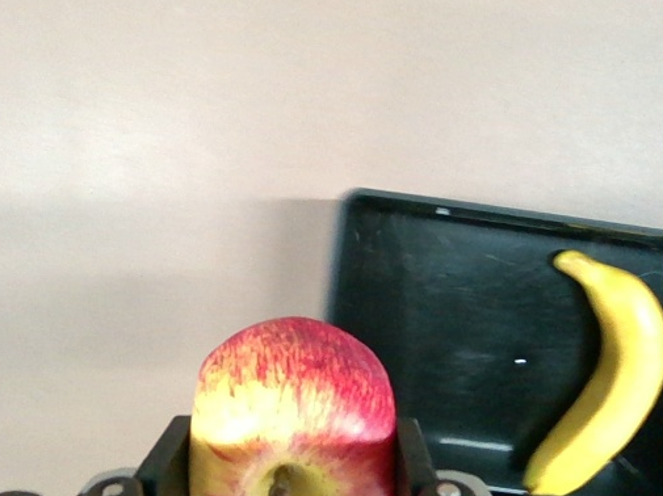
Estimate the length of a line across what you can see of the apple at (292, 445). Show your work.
Physical size ≈ 5.6 cm
Endpoints: (190, 449), (394, 442)
Size in pixels = √((394 - 190)² + (449 - 442)²) = 204 px
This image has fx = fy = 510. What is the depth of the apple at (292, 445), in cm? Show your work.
Depth = focal length × physical size / size in pixels = 510 × 5.6 / 204 = 14.0 cm
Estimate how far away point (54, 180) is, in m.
0.385
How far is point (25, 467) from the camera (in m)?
0.428
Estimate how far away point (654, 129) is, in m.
0.366
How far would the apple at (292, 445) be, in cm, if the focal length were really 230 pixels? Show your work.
Depth = focal length × physical size / size in pixels = 230 × 5.6 / 204 = 6.3 cm
